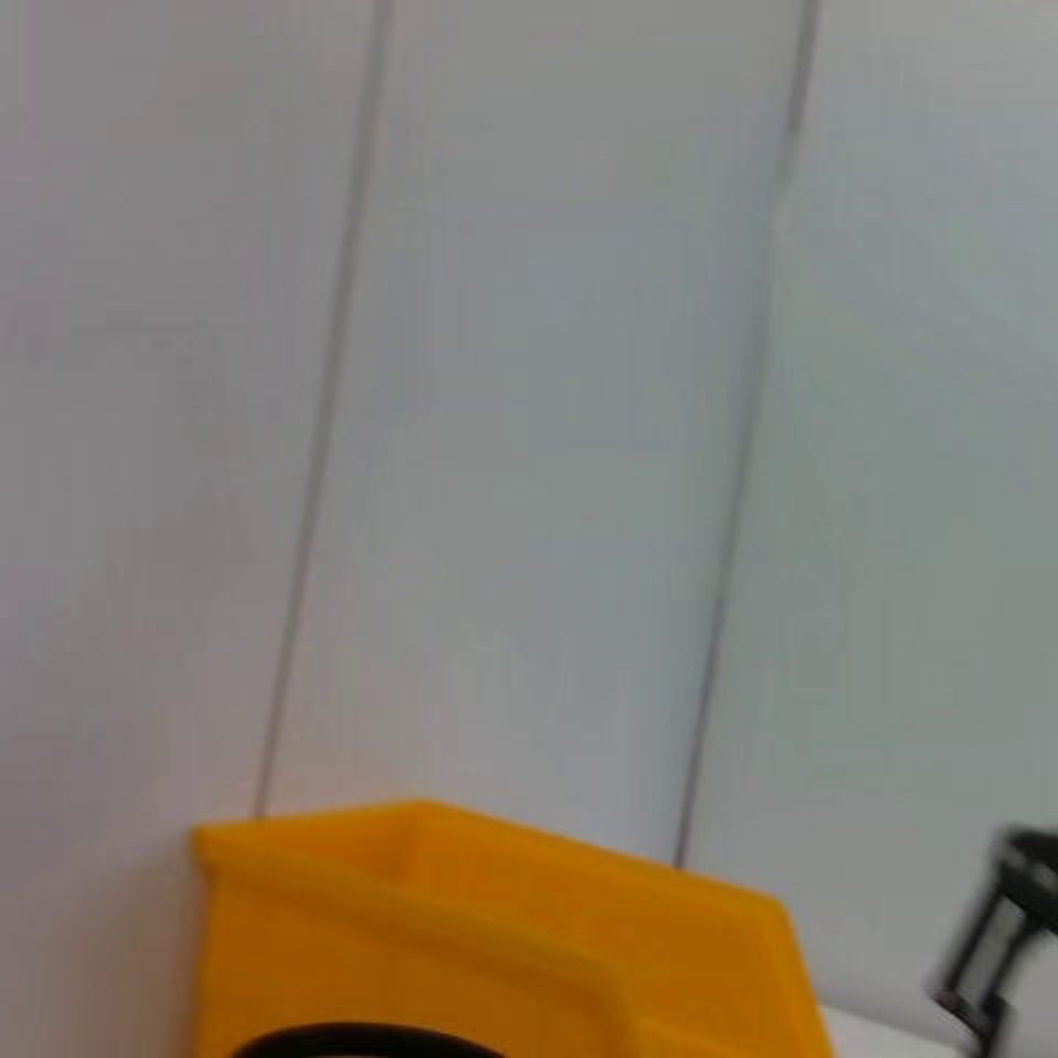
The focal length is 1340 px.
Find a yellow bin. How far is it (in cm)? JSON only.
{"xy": [525, 942], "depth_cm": 43.6}
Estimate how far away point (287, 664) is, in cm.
53.5
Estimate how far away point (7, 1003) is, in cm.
44.1
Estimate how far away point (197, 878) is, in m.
0.506
